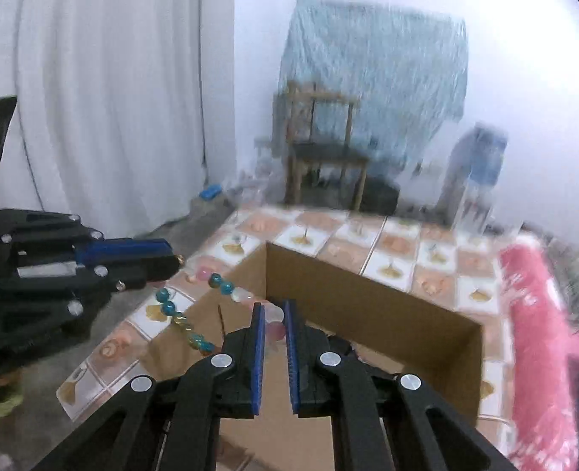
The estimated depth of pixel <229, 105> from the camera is five feet.
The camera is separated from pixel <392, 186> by five feet.
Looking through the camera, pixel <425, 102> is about five feet away.
